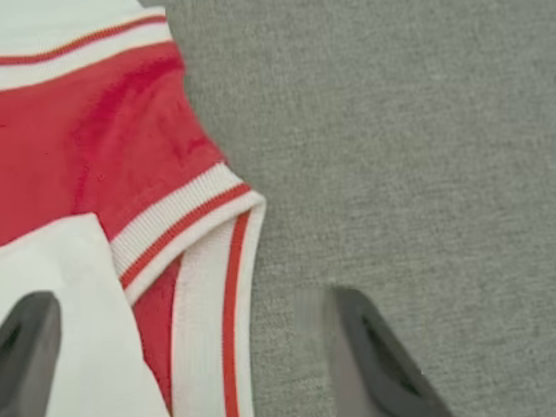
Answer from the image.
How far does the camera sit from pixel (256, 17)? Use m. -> Roughly 0.237 m from the viewpoint.
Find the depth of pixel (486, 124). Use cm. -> Roughly 22.8 cm.
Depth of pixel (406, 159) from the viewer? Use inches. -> Approximately 8.6 in.
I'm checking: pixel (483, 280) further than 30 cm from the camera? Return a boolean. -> False
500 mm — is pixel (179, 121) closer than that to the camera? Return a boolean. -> True
